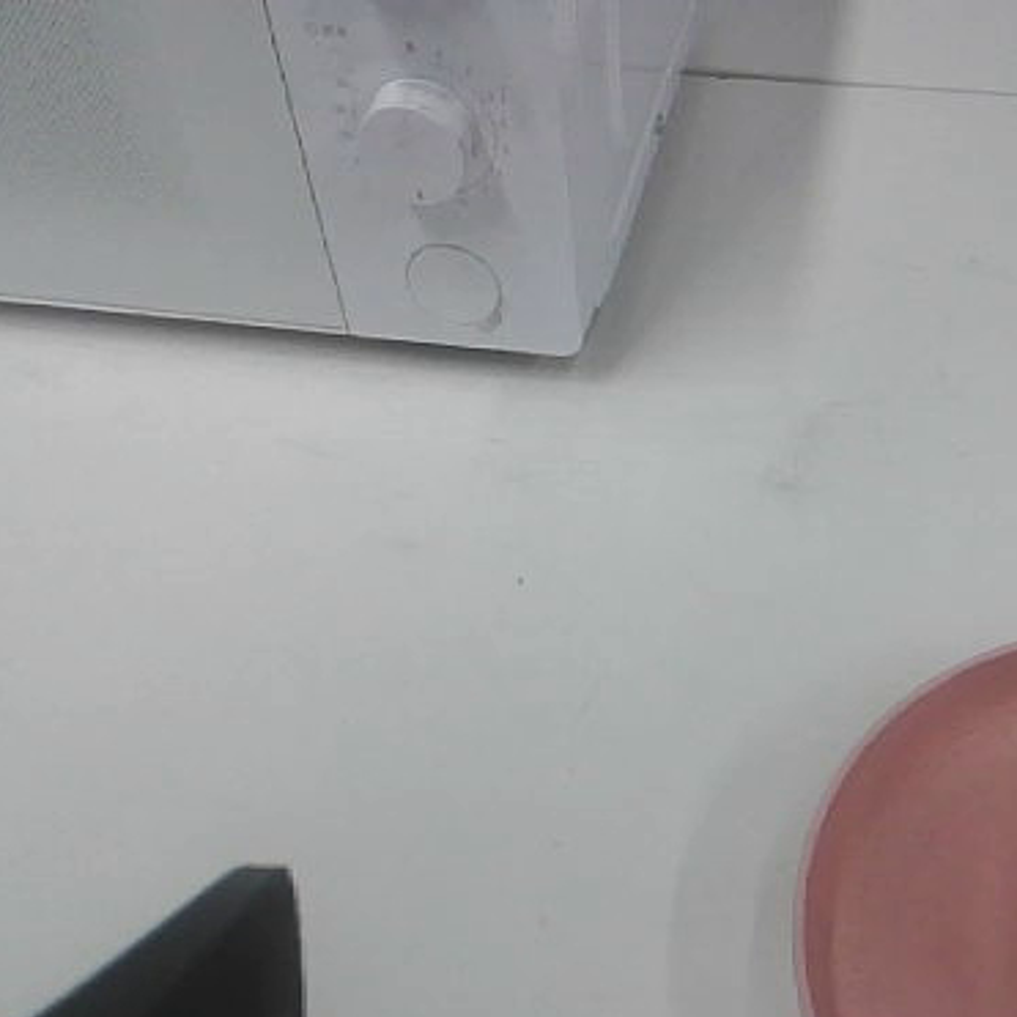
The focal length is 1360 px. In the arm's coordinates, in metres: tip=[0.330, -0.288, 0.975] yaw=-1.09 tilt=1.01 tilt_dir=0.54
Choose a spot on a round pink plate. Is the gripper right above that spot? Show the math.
Round pink plate: pixel (963, 878)
Spot straight below the gripper: below the picture
Error right in the picture ≈ 0.064 m
Error up in the picture ≈ 0.125 m
Picture right, in the arm's axes = (cos(yaw), sin(yaw)) = (cos(-1.09), sin(-1.09)) = (0.462, -0.887)
Picture up, in the arm's axes = (-sin(yaw), cos(yaw)) = (0.887, 0.462)
Move = error right × picture right + error up × picture up = 0.064 × (0.462, -0.887) + 0.125 × (0.887, 0.462) = (0.140, 0.001) m
New position = tip + move = (0.330, -0.288) + (0.140, 0.001) = (0.470, -0.287) m
Length of the move = √(0.140² + 0.001²) = 0.140 m
Lined up (within 0.02 m)? 0.140 ≥ 0.02, so no
